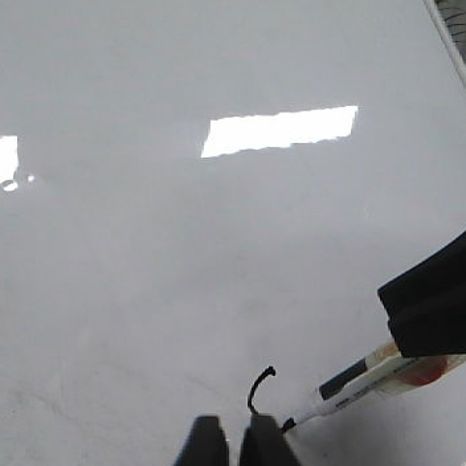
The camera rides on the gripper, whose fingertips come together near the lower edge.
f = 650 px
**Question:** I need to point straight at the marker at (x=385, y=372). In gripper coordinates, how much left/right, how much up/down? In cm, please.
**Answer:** 7.4 centimeters to the right, 8.1 centimeters down

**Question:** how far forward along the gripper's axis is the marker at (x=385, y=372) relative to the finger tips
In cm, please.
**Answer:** 17.9 centimeters

